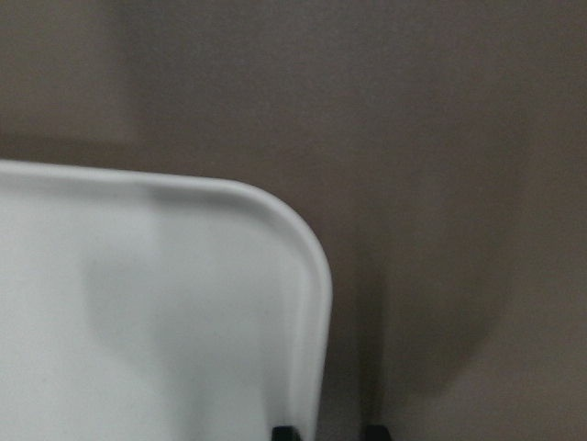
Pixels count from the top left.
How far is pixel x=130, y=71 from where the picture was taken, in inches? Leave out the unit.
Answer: 4.9
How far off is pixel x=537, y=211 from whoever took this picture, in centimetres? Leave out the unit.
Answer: 13.2
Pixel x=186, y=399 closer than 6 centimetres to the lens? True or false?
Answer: false
